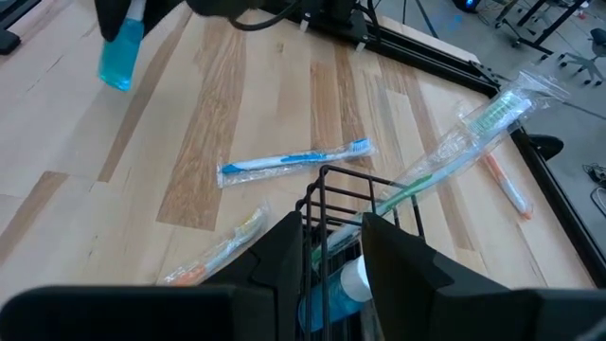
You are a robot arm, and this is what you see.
Input: To shift a zoomed-in viewing window from the blue-liquid bottle seen at [120, 50] over to the white cap seen at [354, 279], would the window move right or left?
[a] left
[b] right
Output: b
Input: If you push the blue-liquid bottle seen at [120, 50] sideways from its left side, as seen from the camera, does it move toward the gripper or away from the gripper?
[a] toward the gripper
[b] away from the gripper
Output: a
Input: A robot ignoring depth compares the image sizes of the blue-liquid bottle seen at [120, 50] and the white cap seen at [354, 279]. Would it underestimate or overestimate the true size of the white cap seen at [354, 279] relative to the blue-liquid bottle seen at [120, 50]?
[a] overestimate
[b] underestimate
Output: a
Input: If the white cap seen at [354, 279] were moved to exactly where the blue-liquid bottle seen at [120, 50] is, would it look smaller in the photo?
[a] no
[b] yes
Output: b
